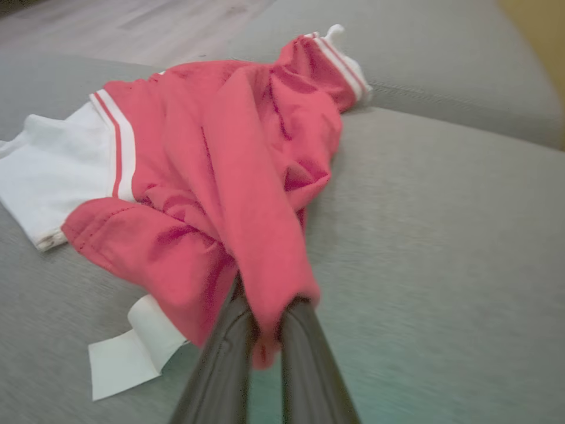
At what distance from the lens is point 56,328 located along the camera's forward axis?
13.5cm

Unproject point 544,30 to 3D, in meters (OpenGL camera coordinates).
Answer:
(0.515, 0.356, -0.598)

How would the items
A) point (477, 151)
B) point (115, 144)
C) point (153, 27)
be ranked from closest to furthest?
point (115, 144) < point (477, 151) < point (153, 27)

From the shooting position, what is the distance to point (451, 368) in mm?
133

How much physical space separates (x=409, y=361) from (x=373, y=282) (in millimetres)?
41

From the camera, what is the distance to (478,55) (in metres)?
0.475

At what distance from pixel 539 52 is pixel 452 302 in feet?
2.312

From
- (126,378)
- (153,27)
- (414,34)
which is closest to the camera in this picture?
(126,378)

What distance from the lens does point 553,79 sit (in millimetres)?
525

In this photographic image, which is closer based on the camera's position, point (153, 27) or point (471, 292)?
point (471, 292)

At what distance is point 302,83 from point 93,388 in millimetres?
256

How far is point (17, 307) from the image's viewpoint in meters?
0.141

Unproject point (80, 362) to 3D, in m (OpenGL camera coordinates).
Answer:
(-0.097, -0.072, -0.126)

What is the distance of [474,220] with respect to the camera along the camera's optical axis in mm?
197

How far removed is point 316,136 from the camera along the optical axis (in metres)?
0.206

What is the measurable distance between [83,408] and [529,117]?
0.571m

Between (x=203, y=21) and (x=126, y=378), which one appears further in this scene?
(x=203, y=21)

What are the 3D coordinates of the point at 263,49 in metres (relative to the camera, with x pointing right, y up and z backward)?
(-0.032, 0.261, -0.484)

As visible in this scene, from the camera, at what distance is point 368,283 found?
159mm

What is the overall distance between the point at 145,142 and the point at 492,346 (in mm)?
241

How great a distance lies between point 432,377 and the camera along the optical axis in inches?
5.09

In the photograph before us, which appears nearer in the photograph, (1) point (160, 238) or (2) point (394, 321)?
(1) point (160, 238)

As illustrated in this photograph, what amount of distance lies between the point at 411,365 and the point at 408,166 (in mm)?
153
